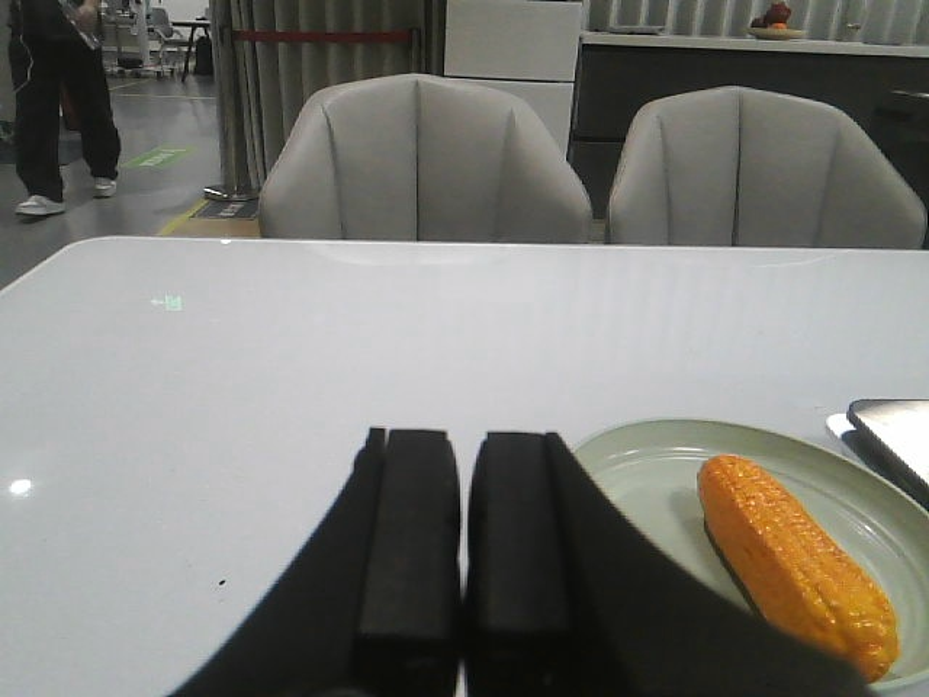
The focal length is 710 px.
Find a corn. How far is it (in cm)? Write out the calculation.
Pixel: (801, 580)
Edge pixels: (755, 605), (828, 536)
Apparent span = sqrt((828 - 755)**2 + (605 - 536)**2) = 100 px
Physical span ~ 4.6 cm
Depth = focal length * physical span / apparent span = 710 * 4.6 / 100 = 32.7 cm
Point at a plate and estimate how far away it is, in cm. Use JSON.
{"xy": [643, 463], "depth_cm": 42.7}
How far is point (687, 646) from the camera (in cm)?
6.3
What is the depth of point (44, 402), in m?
0.49
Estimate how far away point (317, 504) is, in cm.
40.4
